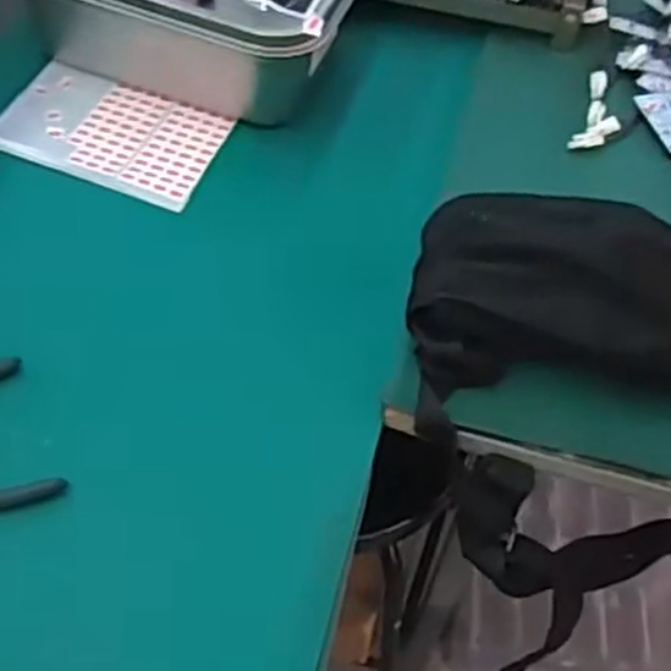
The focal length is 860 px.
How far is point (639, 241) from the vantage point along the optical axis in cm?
48.6

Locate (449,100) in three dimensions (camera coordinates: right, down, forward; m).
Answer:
(0.087, -0.178, 0.658)

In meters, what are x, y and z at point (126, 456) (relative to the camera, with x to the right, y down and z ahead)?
(-0.116, 0.067, 0.473)

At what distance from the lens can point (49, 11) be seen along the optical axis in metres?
0.668

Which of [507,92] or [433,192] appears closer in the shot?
[433,192]

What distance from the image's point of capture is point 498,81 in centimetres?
68.0

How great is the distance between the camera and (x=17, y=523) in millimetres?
447

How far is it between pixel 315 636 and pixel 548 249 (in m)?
0.246

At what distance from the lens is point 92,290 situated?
0.538 metres

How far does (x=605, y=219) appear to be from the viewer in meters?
0.504

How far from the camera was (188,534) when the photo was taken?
0.459 meters

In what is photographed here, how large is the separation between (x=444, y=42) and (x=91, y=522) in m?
0.470

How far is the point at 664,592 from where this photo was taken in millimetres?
893

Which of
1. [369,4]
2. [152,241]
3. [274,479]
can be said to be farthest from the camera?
[369,4]

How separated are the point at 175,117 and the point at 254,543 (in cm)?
34.4

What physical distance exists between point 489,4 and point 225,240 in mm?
313

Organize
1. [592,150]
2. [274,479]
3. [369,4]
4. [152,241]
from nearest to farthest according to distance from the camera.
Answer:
[274,479] → [152,241] → [592,150] → [369,4]

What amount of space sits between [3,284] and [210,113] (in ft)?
0.713

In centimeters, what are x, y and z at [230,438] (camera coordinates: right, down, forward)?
(-6.0, 5.9, 48.8)

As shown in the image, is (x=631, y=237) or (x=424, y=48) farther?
(x=424, y=48)

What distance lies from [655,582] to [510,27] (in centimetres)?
58.5

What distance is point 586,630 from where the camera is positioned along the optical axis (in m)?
0.876

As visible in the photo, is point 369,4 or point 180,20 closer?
point 180,20
